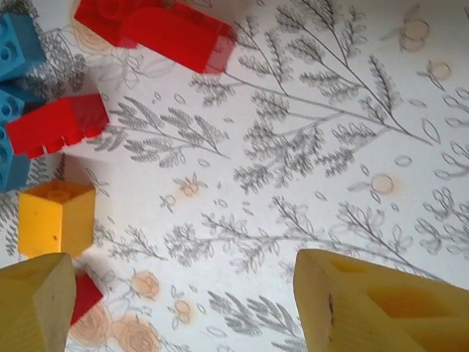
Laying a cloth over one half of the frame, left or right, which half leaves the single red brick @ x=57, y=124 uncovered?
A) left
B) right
B
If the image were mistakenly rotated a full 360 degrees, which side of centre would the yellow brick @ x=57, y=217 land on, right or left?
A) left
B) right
A
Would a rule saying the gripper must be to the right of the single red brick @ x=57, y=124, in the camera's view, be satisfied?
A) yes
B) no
A
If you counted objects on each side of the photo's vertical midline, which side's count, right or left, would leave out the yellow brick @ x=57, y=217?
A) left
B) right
B
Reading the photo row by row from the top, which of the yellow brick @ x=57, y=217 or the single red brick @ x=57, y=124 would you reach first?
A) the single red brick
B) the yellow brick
A
